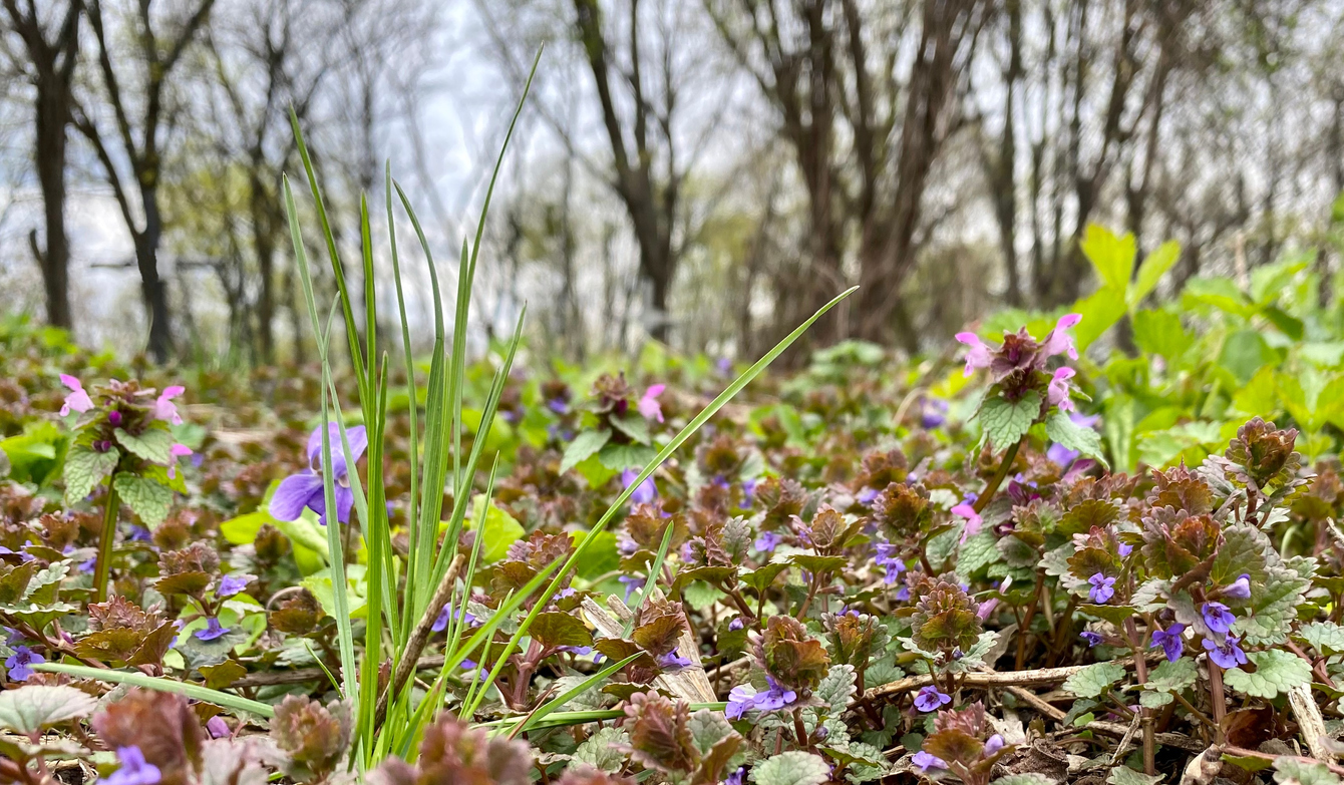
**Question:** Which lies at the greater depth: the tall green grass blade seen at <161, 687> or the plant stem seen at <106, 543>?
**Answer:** The plant stem sits farther back.

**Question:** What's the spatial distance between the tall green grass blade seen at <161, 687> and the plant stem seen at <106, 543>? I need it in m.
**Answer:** Around 0.113 meters, point to point.

